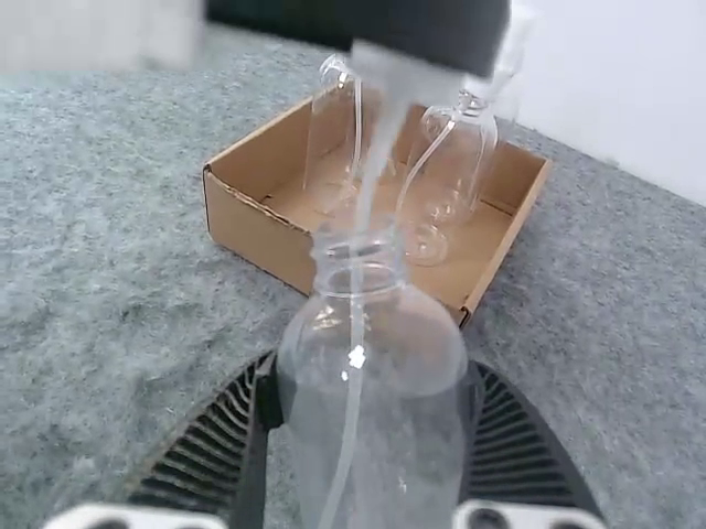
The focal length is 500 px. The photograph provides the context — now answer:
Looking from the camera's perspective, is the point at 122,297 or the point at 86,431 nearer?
the point at 86,431

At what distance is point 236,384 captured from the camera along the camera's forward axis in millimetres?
114

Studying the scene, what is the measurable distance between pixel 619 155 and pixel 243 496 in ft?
1.690

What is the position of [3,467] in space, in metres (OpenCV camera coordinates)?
(-0.145, 0.082, 0.199)

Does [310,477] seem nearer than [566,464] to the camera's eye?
No

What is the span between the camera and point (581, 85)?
0.480m

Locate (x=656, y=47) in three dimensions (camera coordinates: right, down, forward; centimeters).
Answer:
(25.4, -18.8, 43.0)

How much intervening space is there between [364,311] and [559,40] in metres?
0.458

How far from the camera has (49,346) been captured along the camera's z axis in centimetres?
24.1

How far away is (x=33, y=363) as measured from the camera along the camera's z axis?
0.763 feet

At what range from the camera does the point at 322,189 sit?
35.7cm

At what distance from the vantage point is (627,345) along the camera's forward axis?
0.302 m

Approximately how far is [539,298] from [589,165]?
19.1 centimetres

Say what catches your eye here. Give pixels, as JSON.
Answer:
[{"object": "clear bottle", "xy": [372, 332]}]

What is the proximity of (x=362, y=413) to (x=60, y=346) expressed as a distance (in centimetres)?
19.6

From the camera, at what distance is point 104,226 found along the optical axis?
0.301 meters

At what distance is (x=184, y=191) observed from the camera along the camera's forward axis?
0.328 meters

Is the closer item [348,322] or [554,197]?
[348,322]
